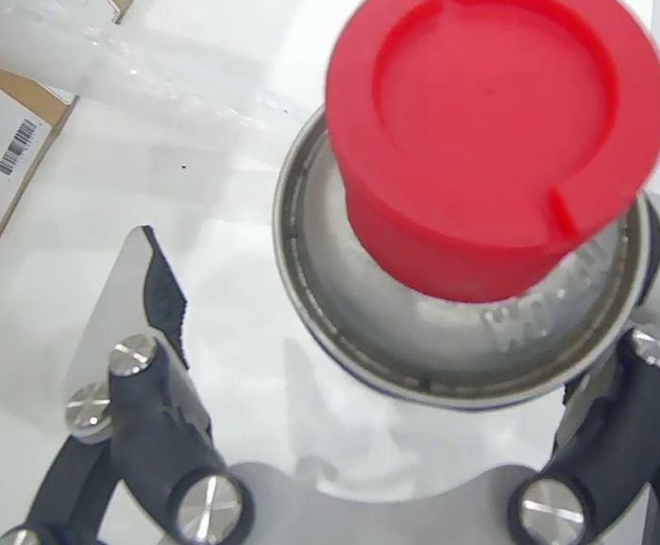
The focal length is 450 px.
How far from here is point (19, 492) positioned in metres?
0.245

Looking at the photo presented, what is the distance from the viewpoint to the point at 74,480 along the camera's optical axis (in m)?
0.087

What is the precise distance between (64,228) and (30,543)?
232 mm

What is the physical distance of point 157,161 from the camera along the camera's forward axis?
27.1 cm

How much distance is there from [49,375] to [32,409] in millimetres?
17

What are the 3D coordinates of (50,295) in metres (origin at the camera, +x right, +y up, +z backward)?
(-0.150, -0.011, -0.265)

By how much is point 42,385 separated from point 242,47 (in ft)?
0.710

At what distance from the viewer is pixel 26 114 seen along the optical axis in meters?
0.263

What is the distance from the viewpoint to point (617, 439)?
0.201 feet

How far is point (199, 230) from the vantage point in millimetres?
256

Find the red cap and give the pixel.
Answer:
[496, 127]

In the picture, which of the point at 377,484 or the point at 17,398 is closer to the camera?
the point at 377,484

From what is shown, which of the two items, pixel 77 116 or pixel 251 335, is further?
pixel 77 116

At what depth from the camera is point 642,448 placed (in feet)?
0.198

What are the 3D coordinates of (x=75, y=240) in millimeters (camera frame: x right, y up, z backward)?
(-142, 18, -269)

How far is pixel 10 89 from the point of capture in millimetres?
250

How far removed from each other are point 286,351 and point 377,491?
7.5cm

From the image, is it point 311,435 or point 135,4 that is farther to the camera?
point 135,4
